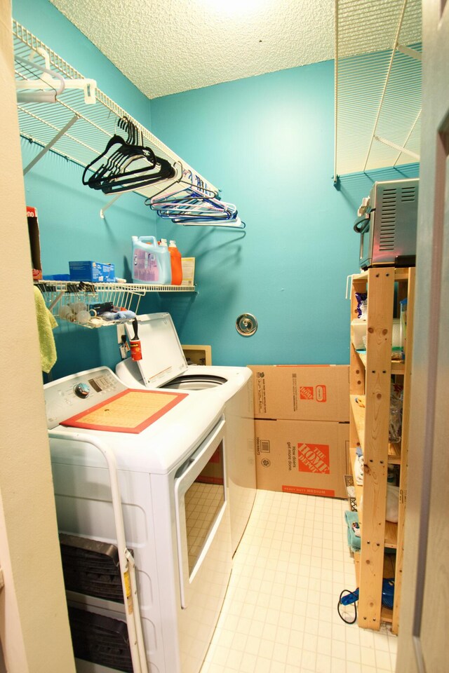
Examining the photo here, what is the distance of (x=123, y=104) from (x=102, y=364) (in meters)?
1.77

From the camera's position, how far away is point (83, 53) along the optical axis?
1.81m

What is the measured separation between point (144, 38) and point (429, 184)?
220cm

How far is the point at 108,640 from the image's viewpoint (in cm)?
112

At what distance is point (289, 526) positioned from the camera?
207cm

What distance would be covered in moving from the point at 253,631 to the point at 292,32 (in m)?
3.20

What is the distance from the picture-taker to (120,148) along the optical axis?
1.37 meters

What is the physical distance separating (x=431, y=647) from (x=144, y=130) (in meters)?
1.71

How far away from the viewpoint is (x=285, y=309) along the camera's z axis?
2439 mm

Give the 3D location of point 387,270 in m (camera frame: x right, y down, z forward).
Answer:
(0.65, -0.26, 1.28)

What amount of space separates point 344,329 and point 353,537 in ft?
4.28

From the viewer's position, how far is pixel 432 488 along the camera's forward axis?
481mm

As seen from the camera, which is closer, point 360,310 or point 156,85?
point 360,310

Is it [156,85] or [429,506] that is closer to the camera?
[429,506]

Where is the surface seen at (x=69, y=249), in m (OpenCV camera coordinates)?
(-0.83, -0.47, 1.72)

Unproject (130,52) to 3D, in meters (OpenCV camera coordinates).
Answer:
(-0.58, -1.77, 1.99)

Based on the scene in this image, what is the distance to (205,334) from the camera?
2631 millimetres

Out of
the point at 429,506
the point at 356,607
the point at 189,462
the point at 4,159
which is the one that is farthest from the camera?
the point at 356,607

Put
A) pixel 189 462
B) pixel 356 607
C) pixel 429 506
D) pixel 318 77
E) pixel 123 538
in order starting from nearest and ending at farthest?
pixel 429 506, pixel 123 538, pixel 189 462, pixel 356 607, pixel 318 77

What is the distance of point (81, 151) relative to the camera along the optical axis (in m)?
1.67

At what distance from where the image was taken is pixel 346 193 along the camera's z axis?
2.26 metres

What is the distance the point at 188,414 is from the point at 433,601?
3.21ft
